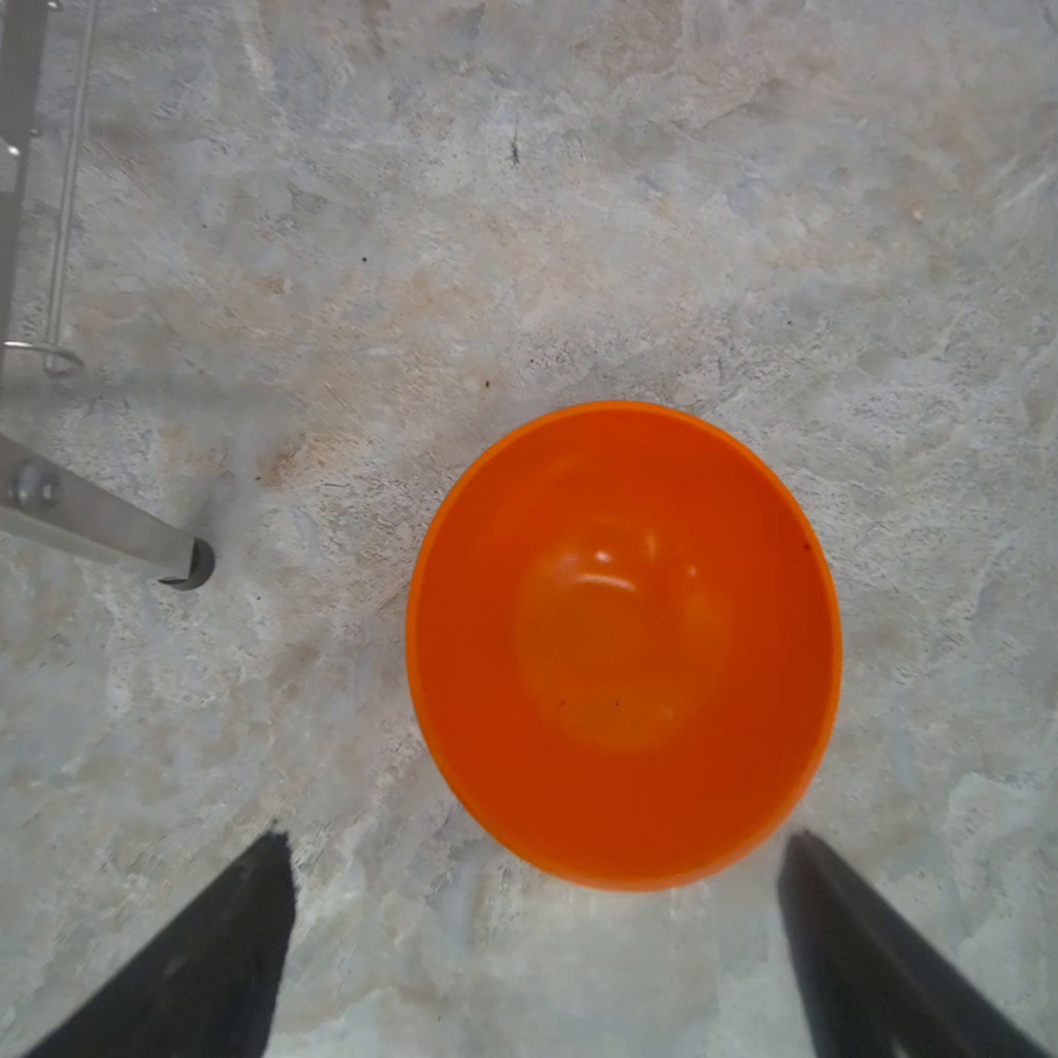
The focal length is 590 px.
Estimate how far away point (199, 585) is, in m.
0.190
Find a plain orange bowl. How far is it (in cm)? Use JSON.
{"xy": [622, 643], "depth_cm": 18.4}
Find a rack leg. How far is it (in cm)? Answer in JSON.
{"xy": [185, 564], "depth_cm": 17.6}
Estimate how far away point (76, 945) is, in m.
0.168
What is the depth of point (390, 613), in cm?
19.8
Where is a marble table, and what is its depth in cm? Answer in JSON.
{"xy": [928, 274], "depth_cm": 25.8}
